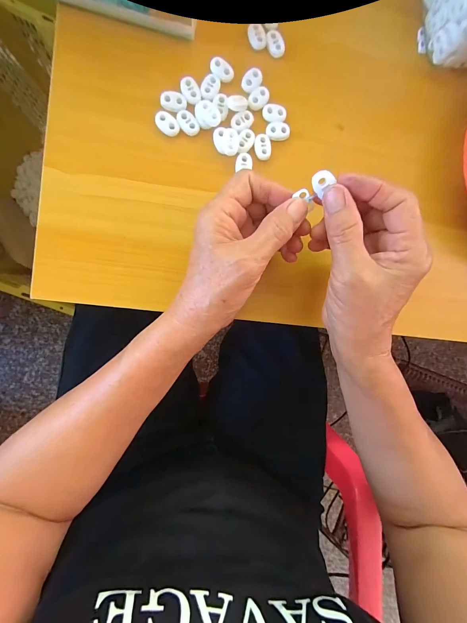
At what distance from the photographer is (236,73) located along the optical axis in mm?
254

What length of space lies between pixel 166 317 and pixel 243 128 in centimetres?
18.6

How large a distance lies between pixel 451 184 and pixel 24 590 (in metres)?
0.477

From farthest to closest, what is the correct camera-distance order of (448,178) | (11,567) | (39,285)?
(448,178) → (39,285) → (11,567)

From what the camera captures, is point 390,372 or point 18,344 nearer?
point 390,372

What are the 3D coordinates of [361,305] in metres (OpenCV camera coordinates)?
(0.090, -0.004, 0.197)

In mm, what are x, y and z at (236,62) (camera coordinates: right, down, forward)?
(2, -226, 255)

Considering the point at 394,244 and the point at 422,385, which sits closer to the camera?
the point at 394,244

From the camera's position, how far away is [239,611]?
187 millimetres

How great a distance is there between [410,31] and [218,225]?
0.312 m

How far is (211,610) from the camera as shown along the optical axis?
182 mm

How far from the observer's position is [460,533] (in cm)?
24.5

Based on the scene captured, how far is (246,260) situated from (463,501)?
0.974ft

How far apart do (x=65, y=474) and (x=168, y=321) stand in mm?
140

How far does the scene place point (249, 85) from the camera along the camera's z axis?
0.837ft

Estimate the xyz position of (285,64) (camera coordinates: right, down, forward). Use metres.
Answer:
(0.050, -0.237, 0.269)

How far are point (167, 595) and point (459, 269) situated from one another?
0.385 metres

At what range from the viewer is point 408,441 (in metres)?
0.242

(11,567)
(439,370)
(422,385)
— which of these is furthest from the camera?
(439,370)

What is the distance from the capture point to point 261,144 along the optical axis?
0.259 m

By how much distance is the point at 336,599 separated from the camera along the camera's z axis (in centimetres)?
20.3

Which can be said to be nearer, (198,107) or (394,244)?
(394,244)

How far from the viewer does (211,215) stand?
197mm
